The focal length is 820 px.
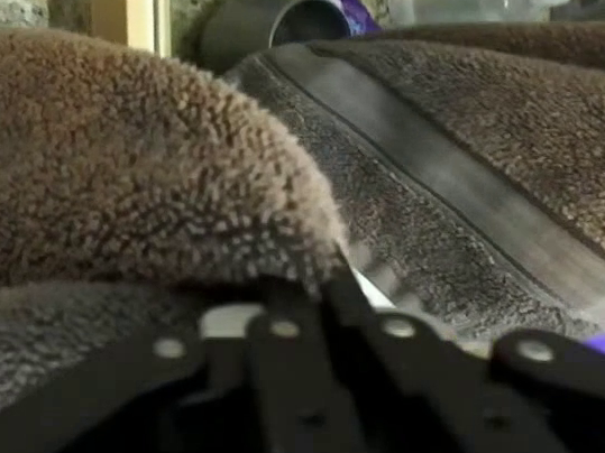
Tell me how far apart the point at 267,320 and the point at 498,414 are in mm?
40

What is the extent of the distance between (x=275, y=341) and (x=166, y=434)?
21 millimetres

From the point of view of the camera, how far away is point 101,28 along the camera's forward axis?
54.4 cm

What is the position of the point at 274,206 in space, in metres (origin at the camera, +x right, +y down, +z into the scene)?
(-0.005, -0.004, 0.148)

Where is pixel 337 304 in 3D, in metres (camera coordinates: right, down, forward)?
(0.006, 0.013, 0.145)

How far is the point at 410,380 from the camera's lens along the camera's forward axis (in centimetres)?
11.6

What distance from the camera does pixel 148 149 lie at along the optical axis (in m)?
0.149

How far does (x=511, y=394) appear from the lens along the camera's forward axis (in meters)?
0.110

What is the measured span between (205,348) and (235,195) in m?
0.034

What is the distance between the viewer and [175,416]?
0.118m

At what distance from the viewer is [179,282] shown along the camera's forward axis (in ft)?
0.489

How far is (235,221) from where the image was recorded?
14.6 cm

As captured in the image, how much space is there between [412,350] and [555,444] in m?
0.030

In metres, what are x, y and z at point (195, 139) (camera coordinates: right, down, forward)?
(-0.019, -0.016, 0.149)

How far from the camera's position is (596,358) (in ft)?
0.424

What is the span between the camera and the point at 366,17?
31.79 inches
